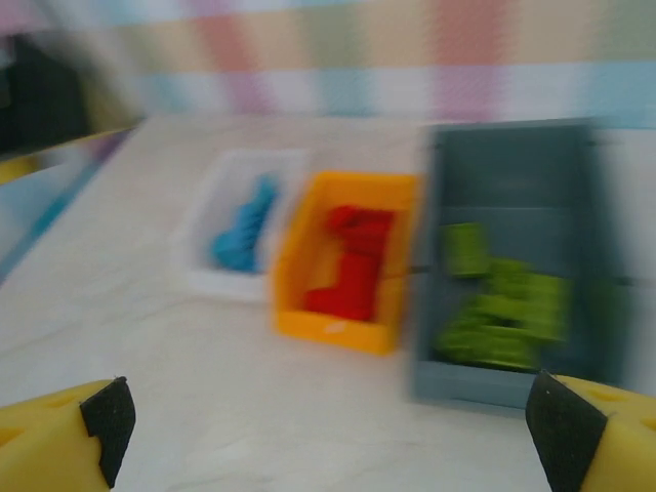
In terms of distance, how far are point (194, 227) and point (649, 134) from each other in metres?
0.549

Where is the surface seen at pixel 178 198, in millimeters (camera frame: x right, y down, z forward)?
(-220, -75, 613)

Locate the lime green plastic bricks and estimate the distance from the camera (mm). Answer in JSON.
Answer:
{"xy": [502, 308], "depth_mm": 356}

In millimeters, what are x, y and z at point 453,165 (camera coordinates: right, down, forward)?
(137, -86, 423)

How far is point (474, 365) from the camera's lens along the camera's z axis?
1.130 ft

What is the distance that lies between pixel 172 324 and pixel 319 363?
190 mm

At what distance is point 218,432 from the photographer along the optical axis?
1.281 ft

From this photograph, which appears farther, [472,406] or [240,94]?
[240,94]

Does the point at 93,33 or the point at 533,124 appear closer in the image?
the point at 533,124

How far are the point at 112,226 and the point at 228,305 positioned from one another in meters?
0.272

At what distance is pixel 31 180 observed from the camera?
2.202 feet

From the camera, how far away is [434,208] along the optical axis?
35.9 cm

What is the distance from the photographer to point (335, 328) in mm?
381

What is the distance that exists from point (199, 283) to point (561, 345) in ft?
1.217

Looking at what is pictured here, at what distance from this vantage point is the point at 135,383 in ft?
1.453

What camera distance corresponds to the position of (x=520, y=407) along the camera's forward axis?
11.84 inches

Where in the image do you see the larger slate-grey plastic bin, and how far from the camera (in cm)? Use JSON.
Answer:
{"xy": [513, 154], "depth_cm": 39.4}

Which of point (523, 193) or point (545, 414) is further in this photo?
point (523, 193)

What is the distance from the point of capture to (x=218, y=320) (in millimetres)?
467
